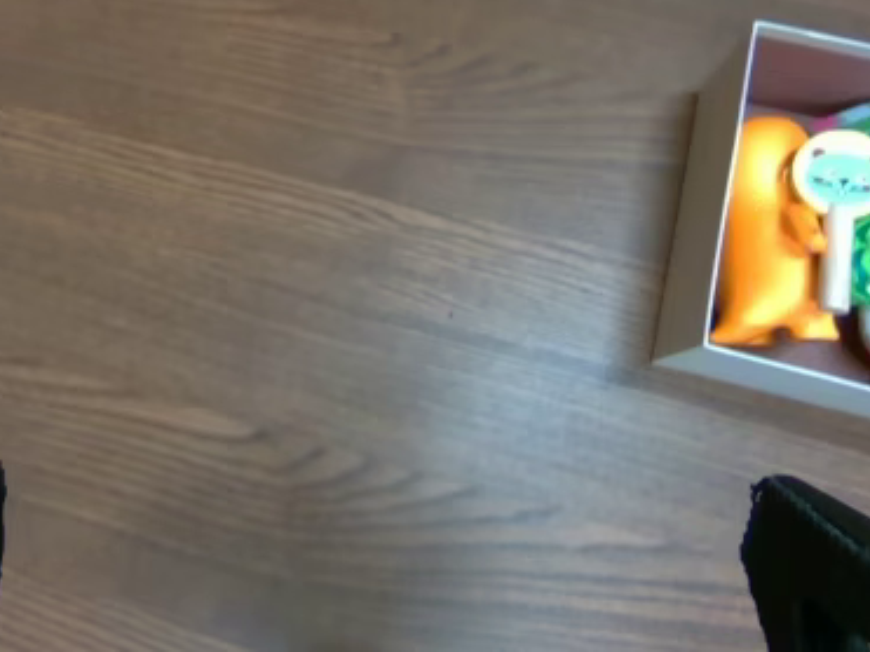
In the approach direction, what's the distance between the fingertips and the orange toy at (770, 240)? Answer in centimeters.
about 31.0 centimeters
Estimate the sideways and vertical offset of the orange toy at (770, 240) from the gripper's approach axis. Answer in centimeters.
right: 21.8 centimeters / down: 11.9 centimeters
